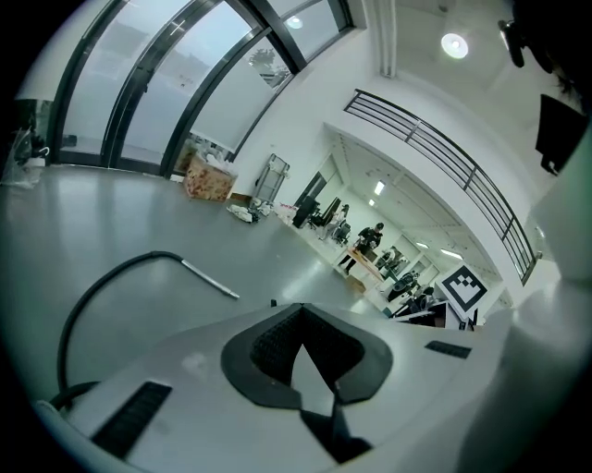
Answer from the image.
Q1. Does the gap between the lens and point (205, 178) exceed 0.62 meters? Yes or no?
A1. Yes.

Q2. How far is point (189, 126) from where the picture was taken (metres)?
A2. Around 1.20 meters.

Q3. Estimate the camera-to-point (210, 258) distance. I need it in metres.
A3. Around 1.07 meters.

